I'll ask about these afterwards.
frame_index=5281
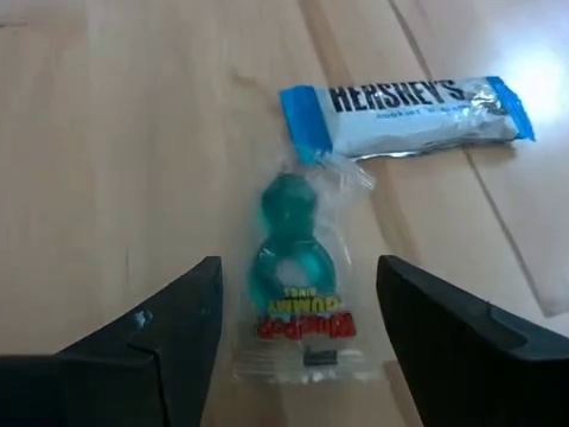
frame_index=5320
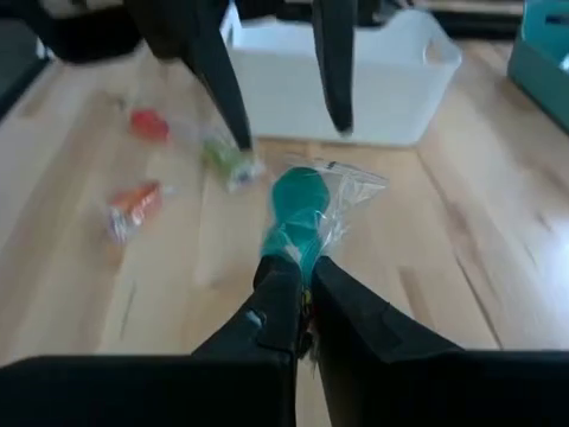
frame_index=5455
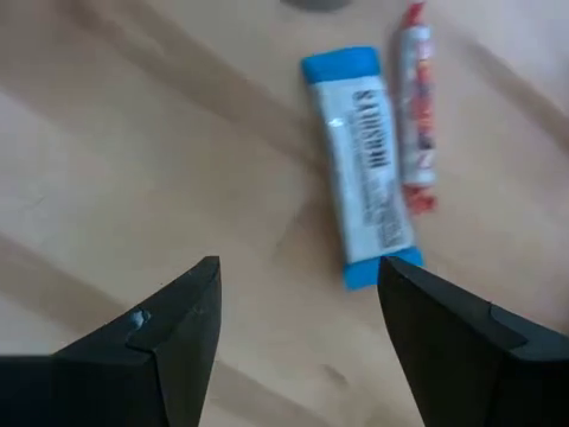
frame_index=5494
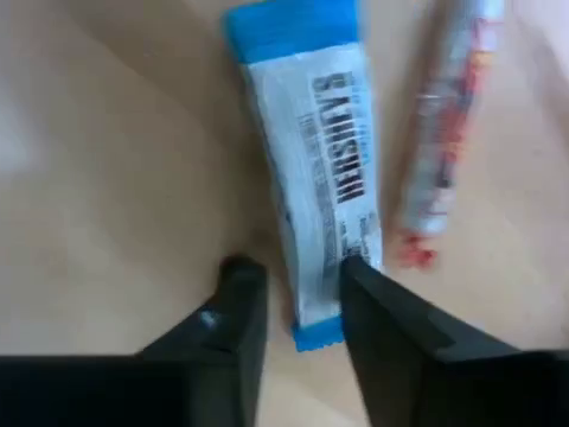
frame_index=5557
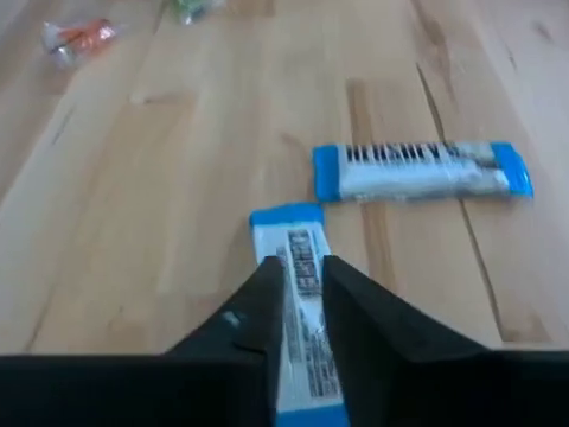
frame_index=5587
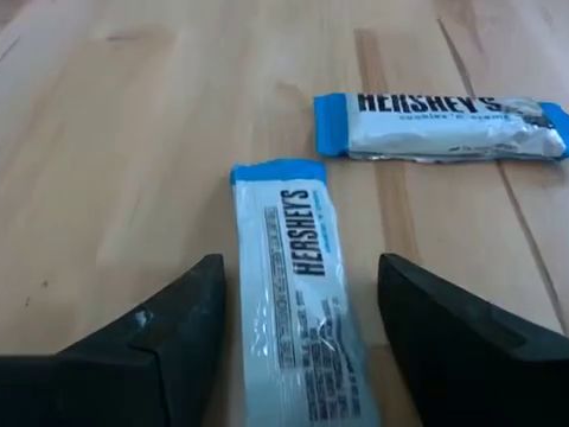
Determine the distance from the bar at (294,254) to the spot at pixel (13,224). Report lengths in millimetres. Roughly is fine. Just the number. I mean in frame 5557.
138
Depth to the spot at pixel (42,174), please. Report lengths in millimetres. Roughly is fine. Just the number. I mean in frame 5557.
199
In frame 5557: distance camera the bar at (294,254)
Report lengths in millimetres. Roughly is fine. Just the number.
152
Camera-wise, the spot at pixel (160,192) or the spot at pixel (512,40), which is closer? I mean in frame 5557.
spot at pixel (160,192)
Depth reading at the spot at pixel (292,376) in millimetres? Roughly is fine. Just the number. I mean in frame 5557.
126
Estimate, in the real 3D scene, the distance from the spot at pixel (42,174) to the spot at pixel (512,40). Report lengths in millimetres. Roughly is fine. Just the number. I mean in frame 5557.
288
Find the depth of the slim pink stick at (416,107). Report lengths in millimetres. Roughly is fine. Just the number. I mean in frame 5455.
161
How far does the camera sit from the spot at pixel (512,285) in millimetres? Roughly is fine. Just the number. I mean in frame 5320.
254
